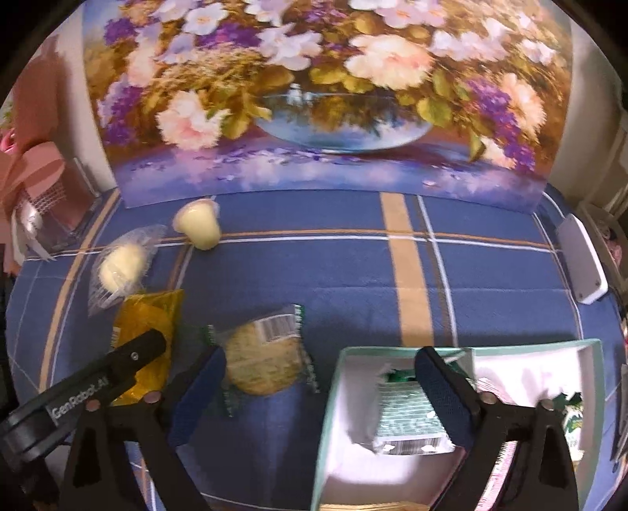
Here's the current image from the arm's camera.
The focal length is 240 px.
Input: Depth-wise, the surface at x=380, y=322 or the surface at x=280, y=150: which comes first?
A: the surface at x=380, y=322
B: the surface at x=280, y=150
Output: A
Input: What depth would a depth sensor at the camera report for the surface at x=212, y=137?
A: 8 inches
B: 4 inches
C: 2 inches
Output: A
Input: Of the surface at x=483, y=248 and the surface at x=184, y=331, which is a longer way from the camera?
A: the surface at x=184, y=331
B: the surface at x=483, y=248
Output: B
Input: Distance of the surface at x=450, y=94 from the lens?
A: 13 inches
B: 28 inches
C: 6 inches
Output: C
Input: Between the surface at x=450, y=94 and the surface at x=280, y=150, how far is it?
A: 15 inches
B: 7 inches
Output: B
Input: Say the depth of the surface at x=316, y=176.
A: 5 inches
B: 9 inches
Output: B
